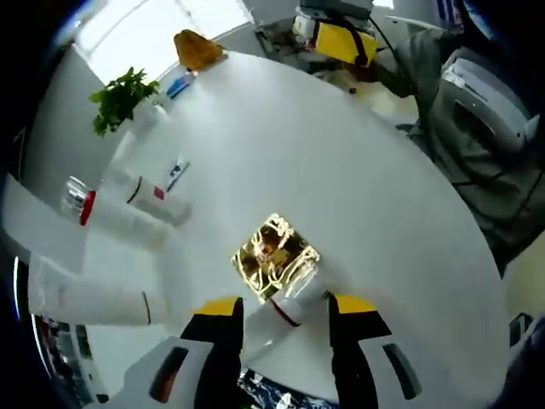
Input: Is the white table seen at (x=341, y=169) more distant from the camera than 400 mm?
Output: nope
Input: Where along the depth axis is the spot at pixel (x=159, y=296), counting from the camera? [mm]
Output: 178 mm
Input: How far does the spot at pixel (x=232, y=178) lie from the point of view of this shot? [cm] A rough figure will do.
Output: 21 cm
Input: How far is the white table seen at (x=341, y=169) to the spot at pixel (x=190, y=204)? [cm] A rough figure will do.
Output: 19 cm
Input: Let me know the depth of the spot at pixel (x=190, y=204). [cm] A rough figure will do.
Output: 22 cm
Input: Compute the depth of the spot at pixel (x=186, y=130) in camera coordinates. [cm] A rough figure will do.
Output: 34 cm
